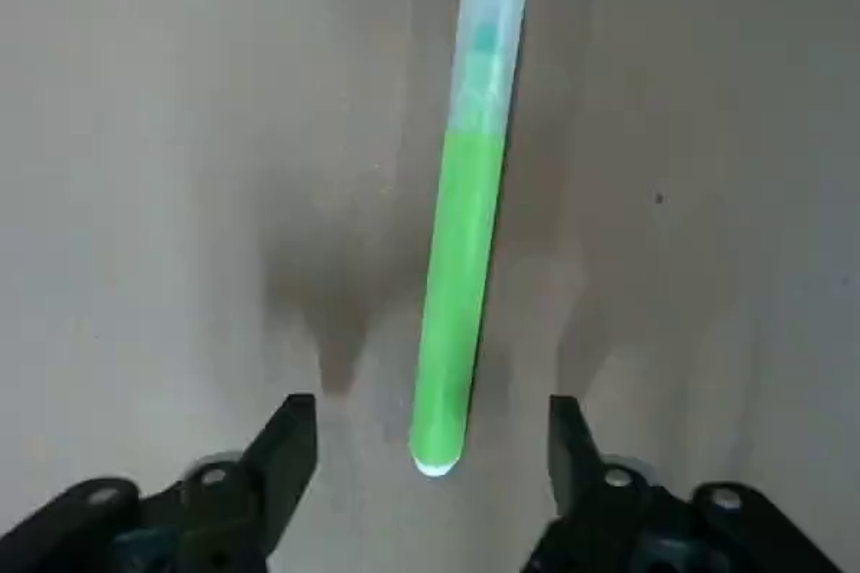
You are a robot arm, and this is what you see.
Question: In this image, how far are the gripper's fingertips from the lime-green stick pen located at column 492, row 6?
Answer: About 108 mm

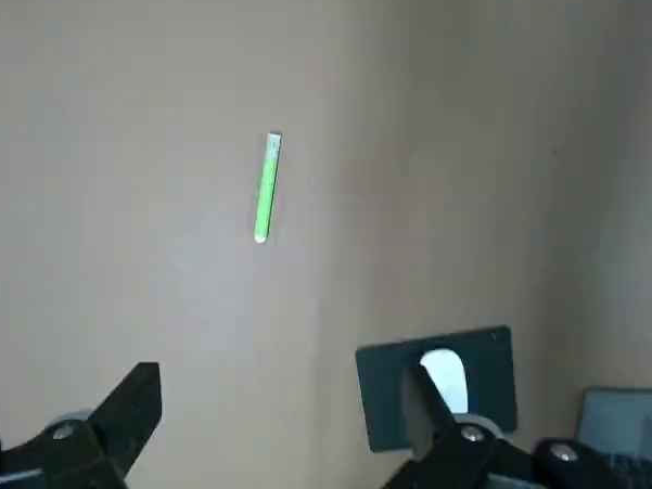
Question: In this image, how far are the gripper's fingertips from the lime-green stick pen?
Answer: About 377 mm

